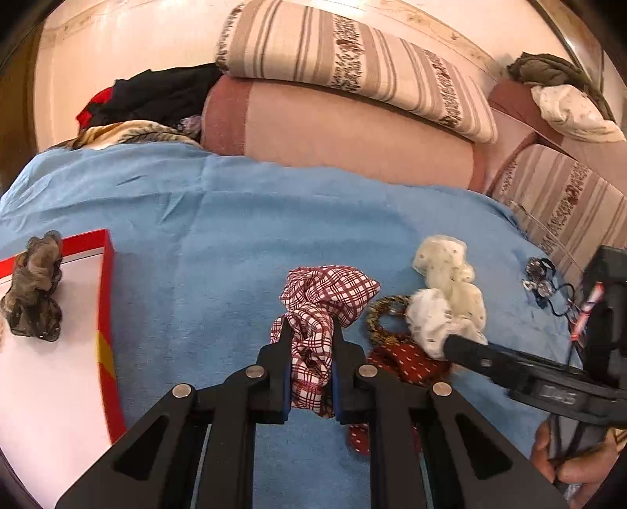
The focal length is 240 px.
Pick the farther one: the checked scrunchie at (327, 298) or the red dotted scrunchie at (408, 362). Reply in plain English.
Given the checked scrunchie at (327, 298) and the red dotted scrunchie at (408, 362), the farther one from the lens is the red dotted scrunchie.
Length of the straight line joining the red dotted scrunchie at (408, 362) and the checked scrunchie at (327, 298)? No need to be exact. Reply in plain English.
Taking depth into account, the red dotted scrunchie at (408, 362) and the checked scrunchie at (327, 298) are 3 in apart.
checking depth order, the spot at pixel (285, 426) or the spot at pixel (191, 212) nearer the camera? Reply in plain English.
In the comparison between the spot at pixel (285, 426) and the spot at pixel (191, 212), the closer to the camera is the spot at pixel (285, 426).
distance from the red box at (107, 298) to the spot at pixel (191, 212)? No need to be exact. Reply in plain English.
The vector from the red box at (107, 298) to the spot at pixel (191, 212) has a length of 6 in.
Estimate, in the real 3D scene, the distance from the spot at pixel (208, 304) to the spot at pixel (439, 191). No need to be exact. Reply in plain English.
The segment joining the spot at pixel (208, 304) and the spot at pixel (439, 191) has a length of 23 in.
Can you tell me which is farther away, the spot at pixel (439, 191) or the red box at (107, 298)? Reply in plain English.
Comparing how far the spot at pixel (439, 191) and the red box at (107, 298) are from the camera, the farther is the spot at pixel (439, 191).
